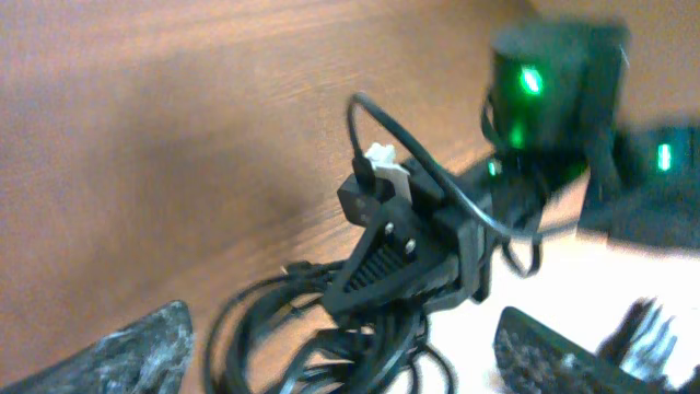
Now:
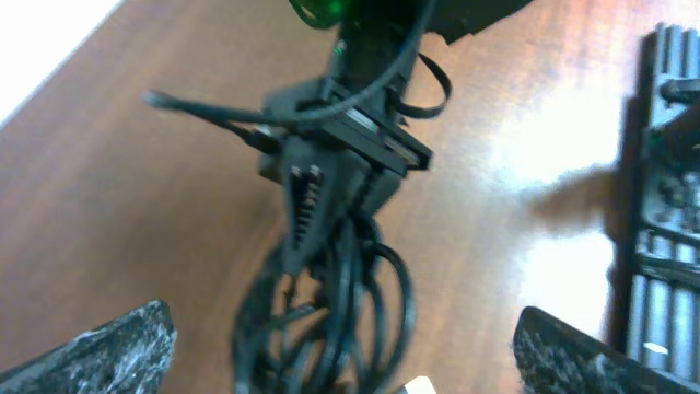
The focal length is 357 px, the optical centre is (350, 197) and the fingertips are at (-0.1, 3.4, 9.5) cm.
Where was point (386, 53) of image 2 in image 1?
[527, 199]
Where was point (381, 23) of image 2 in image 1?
[533, 171]
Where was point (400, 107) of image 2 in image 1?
[507, 253]
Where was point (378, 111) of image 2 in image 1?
[491, 240]
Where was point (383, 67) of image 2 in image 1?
[515, 205]
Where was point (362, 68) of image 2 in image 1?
[503, 198]
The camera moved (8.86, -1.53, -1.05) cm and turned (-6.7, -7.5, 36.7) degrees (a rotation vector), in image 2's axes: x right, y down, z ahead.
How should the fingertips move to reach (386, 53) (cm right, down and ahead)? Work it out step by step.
Same point in image 1: (527, 199)
Lens distortion: small
Corrected for the turn = (527, 199) rotated by (6.7, 7.5, -36.7) degrees = (540, 26)
Disparity in x = 540 - 386 = 154 px
Pixels from centre = 540 - 350 = 190 px
Depth = (focal length · move right - pixels from centre · move ahead) / disparity = (357 · 8.86 - 190 · (-1.05)) / 154 = (3163.02 - (-199.5)) / 154 = 3362.52 / 154 = 21.8 cm
Right of the camera = (x - centre x) · depth / focal length = (386 - 350) · 21.8 / 357 = 2.2 cm
Down from the camera = (y - centre y) · depth / focal length = (53 - 197) · 21.8 / 357 = -8.8 cm
From the fingertips = (right, down, depth) - fingertips = (2.2, -8.8, 21.8) - (-0.1, 3.4, 9.5) = (2.3, -12.2, 12.3) cm
Between the fingers? no
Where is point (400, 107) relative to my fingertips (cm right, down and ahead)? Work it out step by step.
Same point in image 1: (507, 253)
Lens distortion: small
Corrected for the turn = (507, 253) rotated by (6.7, 7.5, -36.7) degrees = (554, 88)
Disparity in x = 554 - 400 = 154 px
Pixels from centre = 554 - 350 = 204 px
Depth = (focal length · move right - pixels from centre · move ahead) / disparity = (357 · 8.86 - 204 · (-1.05)) / 154 = (3163.02 - (-214.2)) / 154 = 3377.22 / 154 = 21.9 cm
Right of the camera = (x - centre x) · depth / focal length = (400 - 350) · 21.9 / 357 = 3.1 cm
Down from the camera = (y - centre y) · depth / focal length = (107 - 197) · 21.9 / 357 = -5.5 cm
From the fingertips = (right, down, depth) - fingertips = (3.1, -5.5, 21.9) - (-0.1, 3.4, 9.5) = (3.2, -8.9, 12.4) cm
Between the fingers? no
